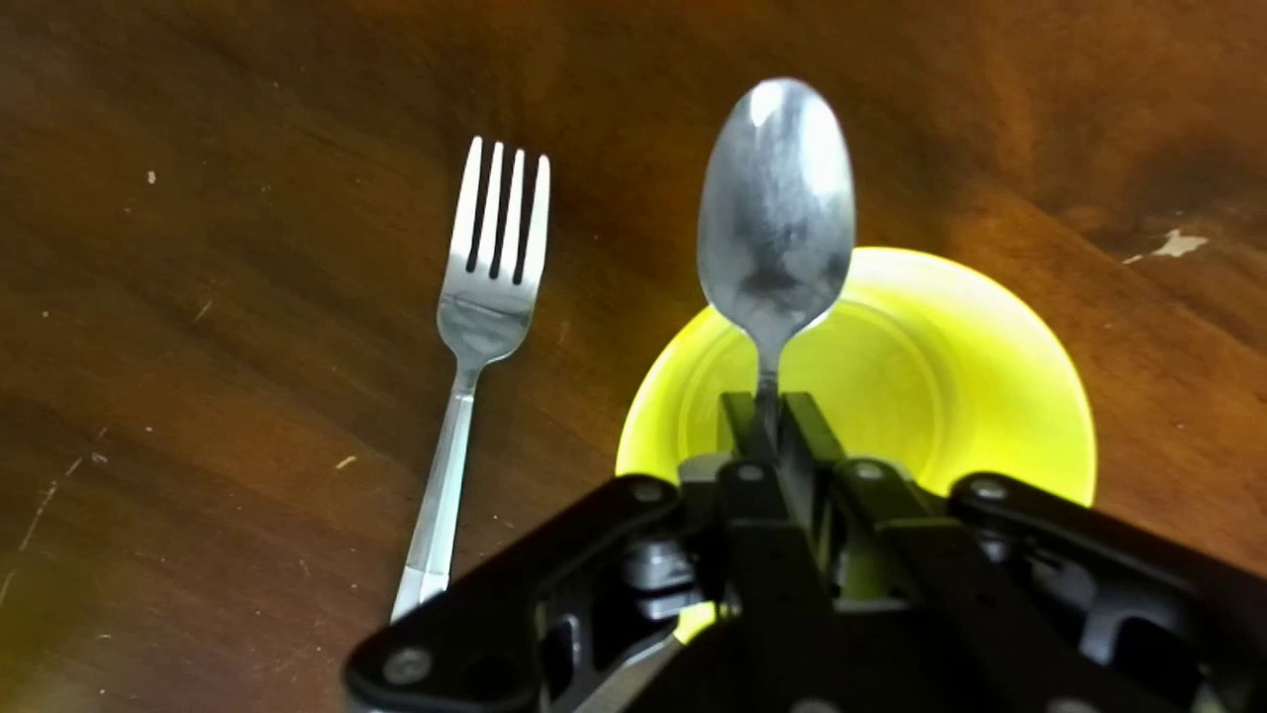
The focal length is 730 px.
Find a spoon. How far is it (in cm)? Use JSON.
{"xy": [777, 213], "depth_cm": 15.1}
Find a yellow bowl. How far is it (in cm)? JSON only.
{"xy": [1011, 397], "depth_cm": 20.3}
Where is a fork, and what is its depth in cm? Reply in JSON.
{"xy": [485, 322], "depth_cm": 21.7}
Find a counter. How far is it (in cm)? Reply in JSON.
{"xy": [247, 445], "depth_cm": 22.7}
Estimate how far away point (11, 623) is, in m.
0.239
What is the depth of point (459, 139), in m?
0.208
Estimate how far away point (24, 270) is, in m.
0.214
